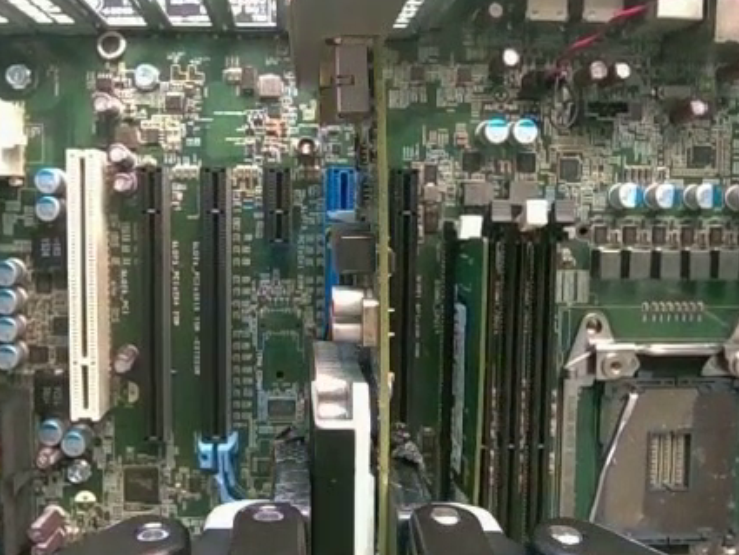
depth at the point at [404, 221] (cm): 22.7
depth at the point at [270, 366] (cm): 23.1
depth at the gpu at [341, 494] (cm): 12.3
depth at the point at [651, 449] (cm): 24.9
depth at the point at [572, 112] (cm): 23.3
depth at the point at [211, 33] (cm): 21.6
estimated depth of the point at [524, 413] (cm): 24.2
